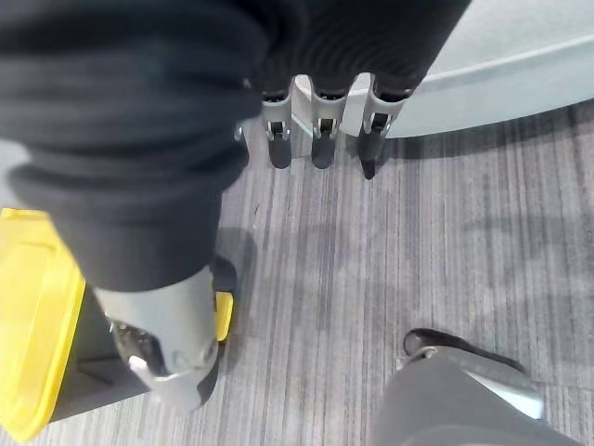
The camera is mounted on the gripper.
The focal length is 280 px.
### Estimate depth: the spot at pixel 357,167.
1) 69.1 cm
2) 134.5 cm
1

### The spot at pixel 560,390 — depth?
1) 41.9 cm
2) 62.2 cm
1

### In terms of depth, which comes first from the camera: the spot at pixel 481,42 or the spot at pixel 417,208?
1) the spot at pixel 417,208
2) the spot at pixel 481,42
2

